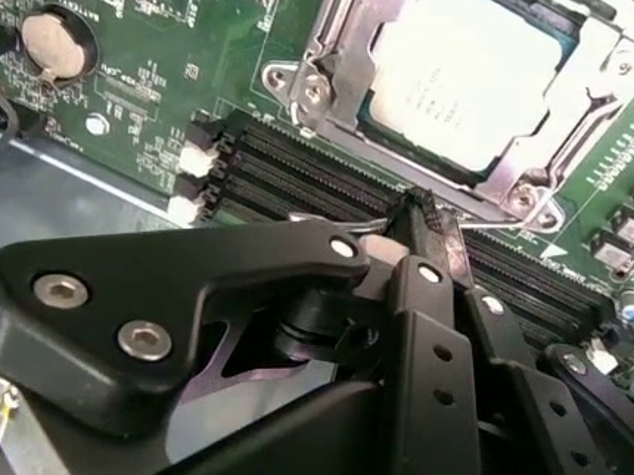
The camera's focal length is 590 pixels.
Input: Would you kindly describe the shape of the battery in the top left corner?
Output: The battery is round and flat, like a coin.
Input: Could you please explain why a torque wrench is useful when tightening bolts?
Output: It lets you tighten a bolt to a set torque, which helps prevent it from being too loose or too tight.
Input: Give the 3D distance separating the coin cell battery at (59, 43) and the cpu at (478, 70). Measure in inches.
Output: 5 in
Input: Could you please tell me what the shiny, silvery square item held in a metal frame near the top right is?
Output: A computer processor (CPU).
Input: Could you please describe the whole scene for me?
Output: A black robotic gripper reaches over a green computer circuit board. The board holds a processor in a metal socket, a row of long black memory slots and a round battery. A smooth grey surface is visible beside the board on the left.
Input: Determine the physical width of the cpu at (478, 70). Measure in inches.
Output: 2 in
